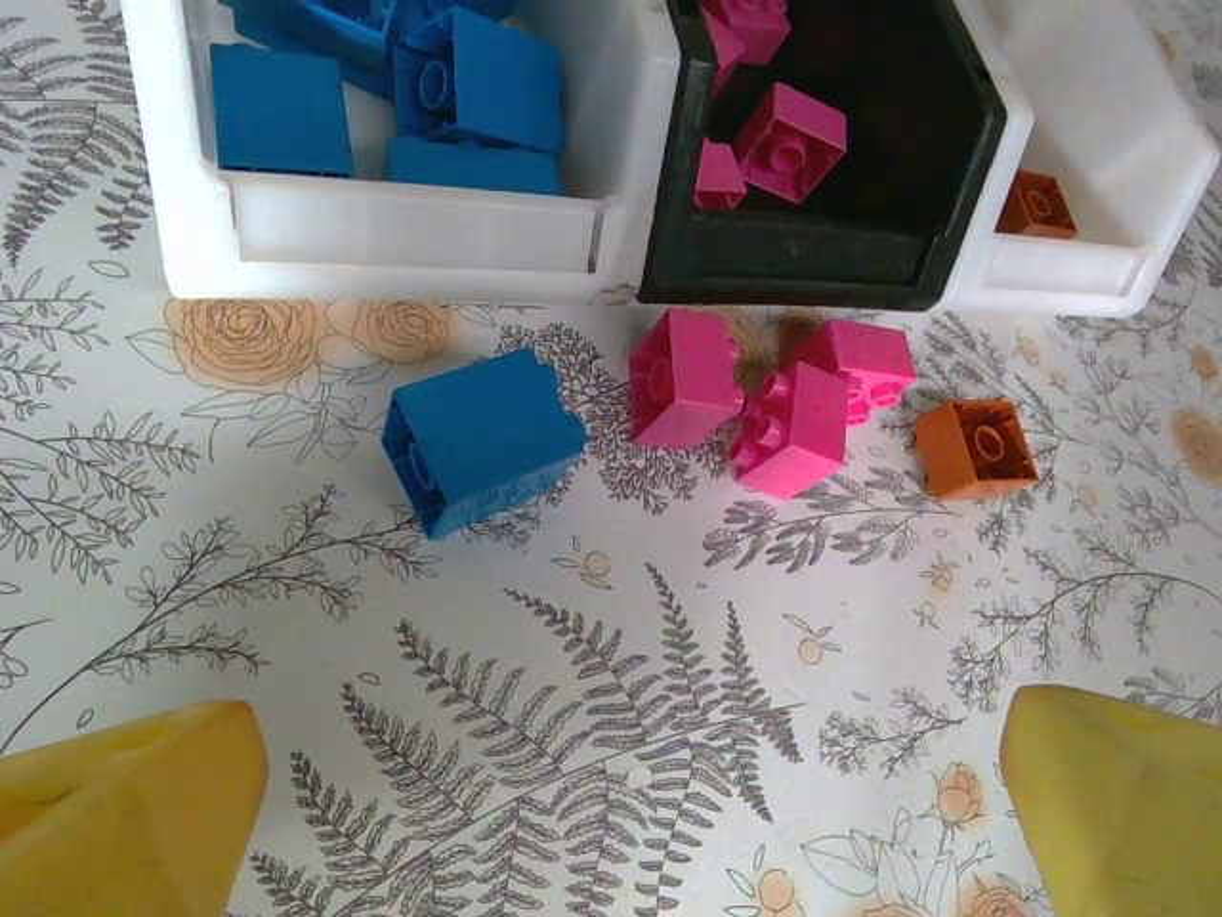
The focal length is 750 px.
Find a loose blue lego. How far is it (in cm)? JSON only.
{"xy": [482, 436], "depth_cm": 18.1}
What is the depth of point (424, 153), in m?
0.200
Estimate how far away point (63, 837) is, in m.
0.064
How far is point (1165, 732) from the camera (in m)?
0.076
